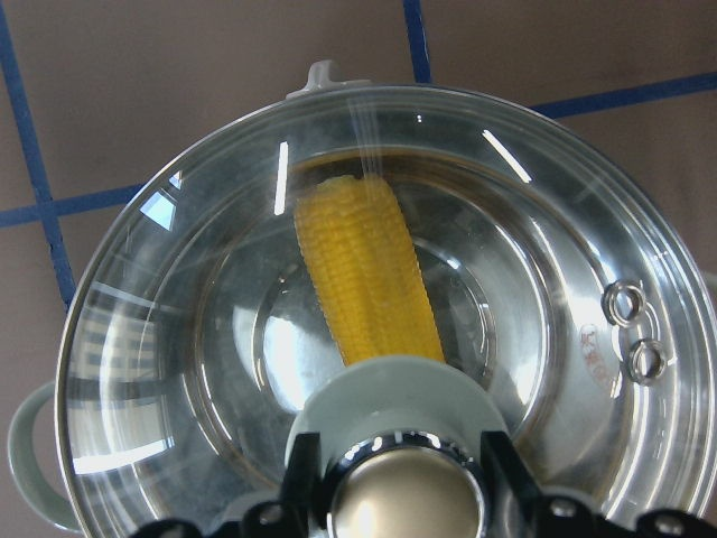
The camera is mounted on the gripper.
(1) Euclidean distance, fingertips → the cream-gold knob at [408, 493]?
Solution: Straight-line range from the fingertips to the cream-gold knob at [408, 493]: 2.7 cm.
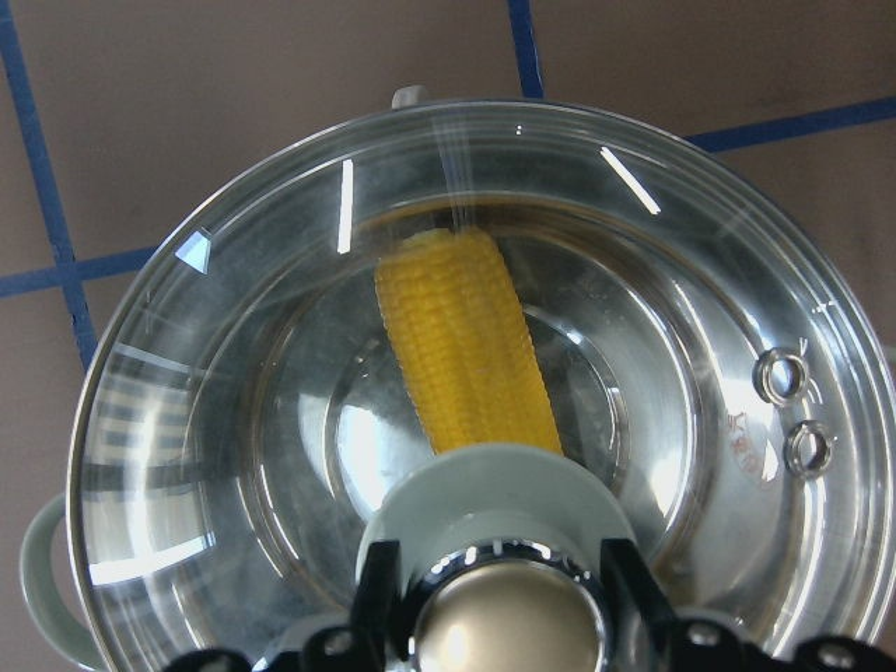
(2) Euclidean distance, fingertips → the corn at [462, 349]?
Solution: Straight-line range from the fingertips to the corn at [462, 349]: 9.0 cm.
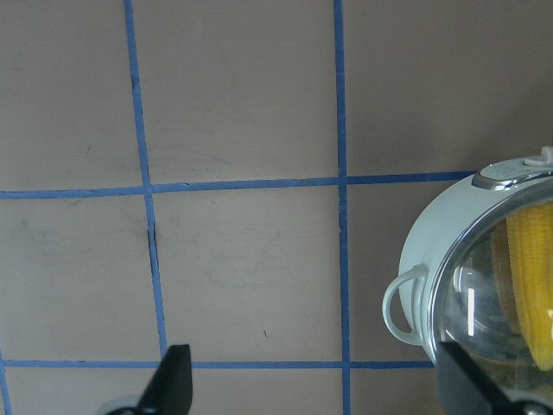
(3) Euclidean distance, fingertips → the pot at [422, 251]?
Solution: Straight-line range from the fingertips to the pot at [422, 251]: 26.6 cm.
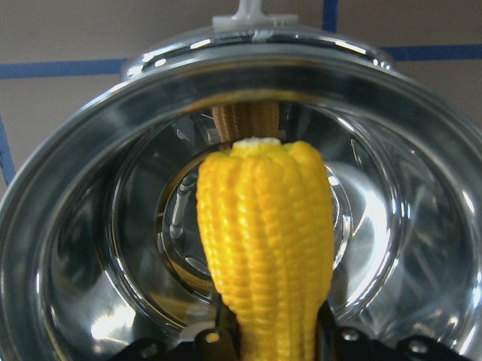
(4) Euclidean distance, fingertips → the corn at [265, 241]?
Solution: Straight-line range from the fingertips to the corn at [265, 241]: 5.8 cm.
